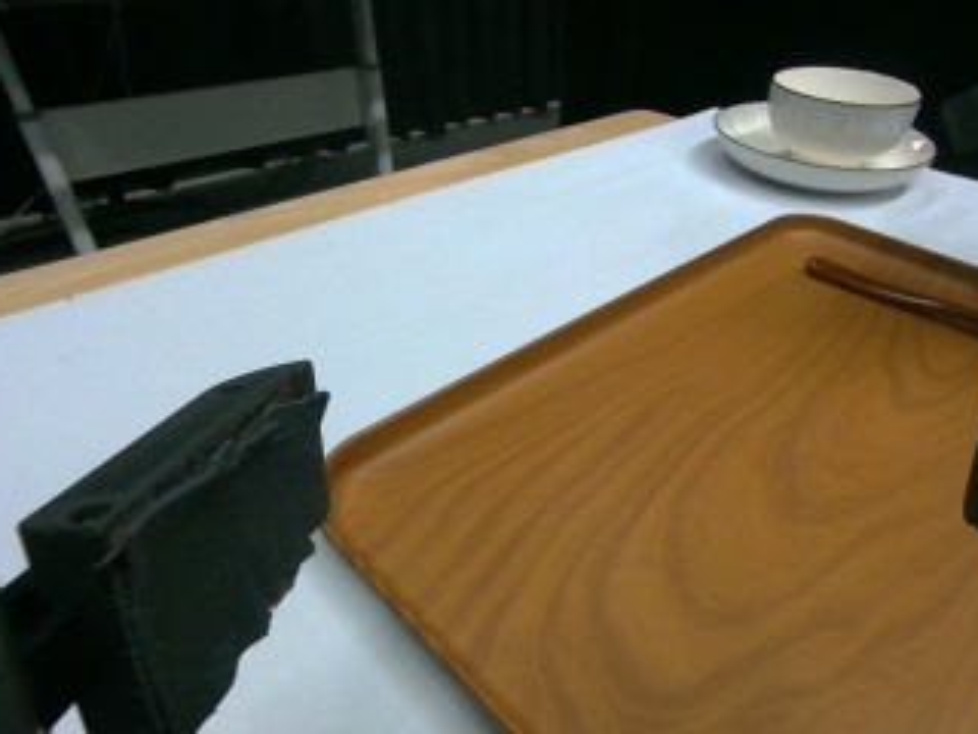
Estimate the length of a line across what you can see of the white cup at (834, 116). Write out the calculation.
Actual size ≈ 10.4 cm
Opposite edges: (771, 116), (912, 116)
Apparent size = 912 − 771 = 141 px
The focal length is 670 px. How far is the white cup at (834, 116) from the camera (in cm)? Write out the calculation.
Depth = focal length × actual size / apparent size = 670 × 10.4 / 141 = 49.4 cm
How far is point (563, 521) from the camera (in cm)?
24.0
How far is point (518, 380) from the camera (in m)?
0.305
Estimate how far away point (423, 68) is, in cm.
240.0
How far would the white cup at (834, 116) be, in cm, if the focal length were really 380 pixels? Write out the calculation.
Depth = focal length × actual size / apparent size = 380 × 10.4 / 141 = 28.0 cm
